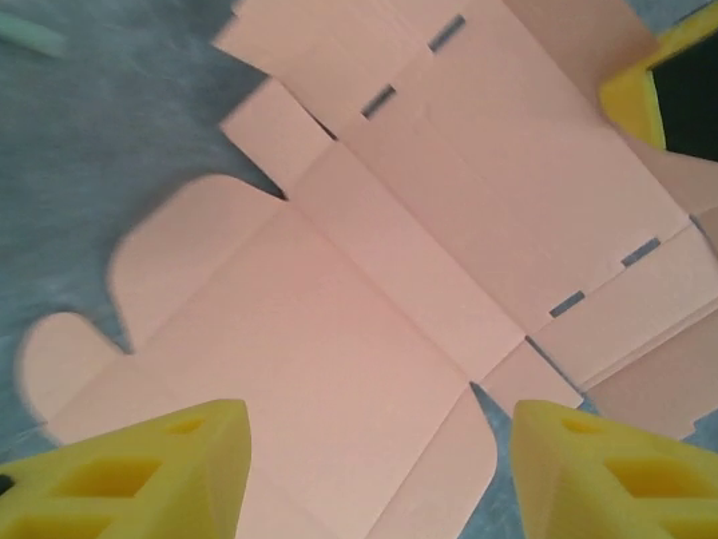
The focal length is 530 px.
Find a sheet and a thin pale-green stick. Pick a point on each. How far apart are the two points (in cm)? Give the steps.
Sheet: at (393, 242), depth ≈ 26.9 cm
Thin pale-green stick: at (6, 28), depth ≈ 22.7 cm
Offset across the image ≈ 19.5 cm
Depth offset = 26.9 - 22.7 = 4.2 cm
Total distance = √(offset across the image² + depth offset²) = √(19.5² + 4.2²) = 19.9 cm
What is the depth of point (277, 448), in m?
0.244
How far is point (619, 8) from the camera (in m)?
0.212
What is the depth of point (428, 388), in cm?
27.3
